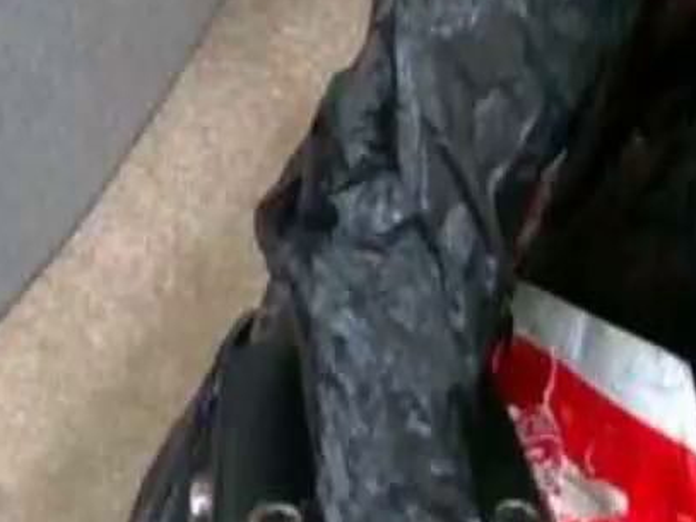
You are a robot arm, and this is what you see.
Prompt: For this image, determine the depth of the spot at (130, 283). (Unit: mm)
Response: Approximately 512 mm.

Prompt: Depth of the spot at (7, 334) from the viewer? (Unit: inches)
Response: I'd say 19.0 in.

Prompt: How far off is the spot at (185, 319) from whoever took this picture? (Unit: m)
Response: That's 0.505 m.

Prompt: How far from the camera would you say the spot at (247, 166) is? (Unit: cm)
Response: Roughly 56.9 cm.

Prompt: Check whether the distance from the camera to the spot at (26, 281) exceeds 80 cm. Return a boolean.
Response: false

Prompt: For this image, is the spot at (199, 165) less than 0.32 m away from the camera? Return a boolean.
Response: false

